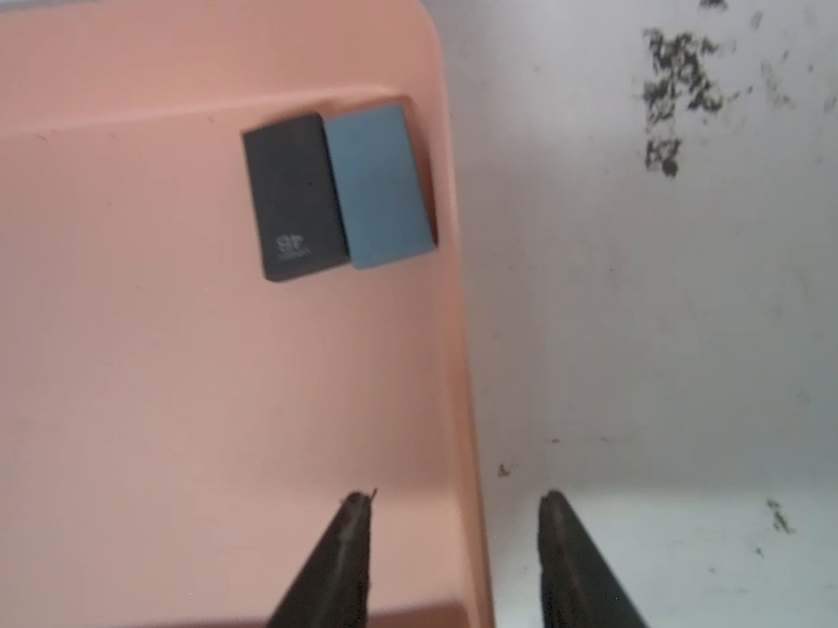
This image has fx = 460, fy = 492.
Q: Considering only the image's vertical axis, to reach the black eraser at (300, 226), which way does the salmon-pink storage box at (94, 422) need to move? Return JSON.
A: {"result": "up"}
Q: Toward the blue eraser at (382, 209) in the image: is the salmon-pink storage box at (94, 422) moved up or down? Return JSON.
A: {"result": "up"}
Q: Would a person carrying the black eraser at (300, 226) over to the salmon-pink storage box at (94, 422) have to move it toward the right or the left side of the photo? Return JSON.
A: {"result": "left"}
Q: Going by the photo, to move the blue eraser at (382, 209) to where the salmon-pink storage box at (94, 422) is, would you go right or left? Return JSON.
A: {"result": "left"}
